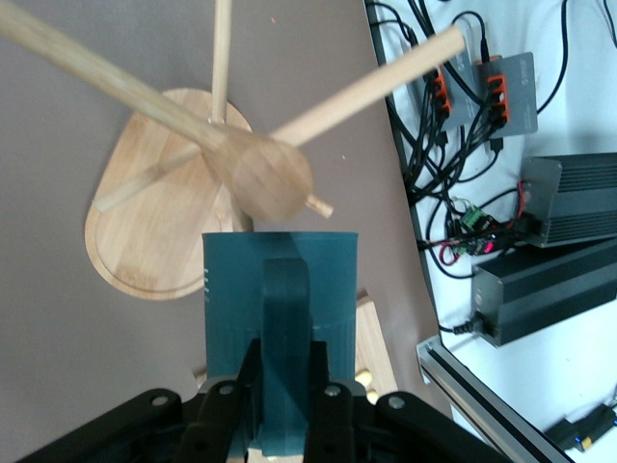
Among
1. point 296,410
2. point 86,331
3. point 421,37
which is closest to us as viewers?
point 296,410

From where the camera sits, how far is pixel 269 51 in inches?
14.44

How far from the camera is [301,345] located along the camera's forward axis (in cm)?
13.4

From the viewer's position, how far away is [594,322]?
714 millimetres

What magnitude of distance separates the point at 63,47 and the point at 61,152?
0.229 metres

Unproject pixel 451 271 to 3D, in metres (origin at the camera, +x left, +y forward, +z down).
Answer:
(-0.206, 0.549, 0.053)

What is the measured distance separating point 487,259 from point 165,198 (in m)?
0.456

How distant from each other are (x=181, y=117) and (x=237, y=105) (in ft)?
0.780

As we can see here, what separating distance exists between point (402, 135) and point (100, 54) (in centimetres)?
31.9

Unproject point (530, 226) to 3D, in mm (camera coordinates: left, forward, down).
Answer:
(-311, 527, -13)

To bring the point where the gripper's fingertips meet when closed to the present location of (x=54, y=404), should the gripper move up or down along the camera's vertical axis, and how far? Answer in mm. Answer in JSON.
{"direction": "down", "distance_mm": 121}

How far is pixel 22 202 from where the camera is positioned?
33.5 cm

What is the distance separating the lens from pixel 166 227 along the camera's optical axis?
1.234ft

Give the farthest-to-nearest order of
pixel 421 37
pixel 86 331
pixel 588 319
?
1. pixel 588 319
2. pixel 421 37
3. pixel 86 331

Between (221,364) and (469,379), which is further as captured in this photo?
(469,379)

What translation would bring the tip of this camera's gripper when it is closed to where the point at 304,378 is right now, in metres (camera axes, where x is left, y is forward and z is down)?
(-0.008, -0.029, -0.010)

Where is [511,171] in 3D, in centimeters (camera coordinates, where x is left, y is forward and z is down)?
(-28.2, 52.4, -9.1)

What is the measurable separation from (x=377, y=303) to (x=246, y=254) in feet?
1.229

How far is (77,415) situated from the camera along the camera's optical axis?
41.5 centimetres

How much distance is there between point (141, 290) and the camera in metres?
0.387

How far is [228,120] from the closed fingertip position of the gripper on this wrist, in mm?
274

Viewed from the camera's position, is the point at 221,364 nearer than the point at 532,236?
Yes

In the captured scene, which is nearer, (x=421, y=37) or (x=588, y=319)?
(x=421, y=37)

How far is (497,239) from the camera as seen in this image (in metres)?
0.519

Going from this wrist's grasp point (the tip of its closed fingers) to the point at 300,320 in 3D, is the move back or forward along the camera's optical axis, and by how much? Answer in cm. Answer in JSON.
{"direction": "back", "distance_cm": 3.1}

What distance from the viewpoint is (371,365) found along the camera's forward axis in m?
0.516

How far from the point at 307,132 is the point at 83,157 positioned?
0.255m
